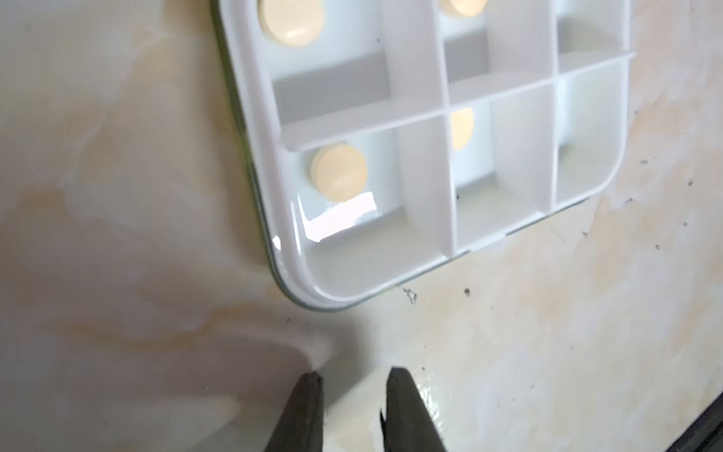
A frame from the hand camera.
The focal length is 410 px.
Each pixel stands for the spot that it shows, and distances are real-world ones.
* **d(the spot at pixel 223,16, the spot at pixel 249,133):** 18mm
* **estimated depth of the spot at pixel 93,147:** 66mm
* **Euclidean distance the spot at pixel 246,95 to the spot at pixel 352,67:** 26mm
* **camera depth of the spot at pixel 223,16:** 59mm
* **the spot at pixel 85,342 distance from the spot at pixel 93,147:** 34mm
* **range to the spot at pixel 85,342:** 75mm
